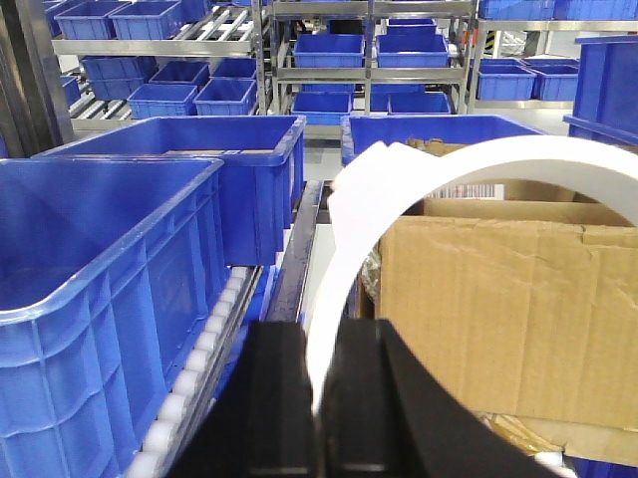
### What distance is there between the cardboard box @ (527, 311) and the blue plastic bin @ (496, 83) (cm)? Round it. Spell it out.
two hundred seventy-one centimetres

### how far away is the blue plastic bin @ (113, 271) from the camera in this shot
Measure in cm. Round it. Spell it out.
thirty-four centimetres

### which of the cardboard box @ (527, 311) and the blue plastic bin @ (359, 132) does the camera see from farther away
the blue plastic bin

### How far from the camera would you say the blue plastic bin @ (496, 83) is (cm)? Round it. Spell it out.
two hundred seventy-nine centimetres

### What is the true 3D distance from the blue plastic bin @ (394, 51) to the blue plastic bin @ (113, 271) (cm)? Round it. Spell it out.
two hundred eighty-five centimetres

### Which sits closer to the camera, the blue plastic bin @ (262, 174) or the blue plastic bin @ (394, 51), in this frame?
the blue plastic bin @ (262, 174)

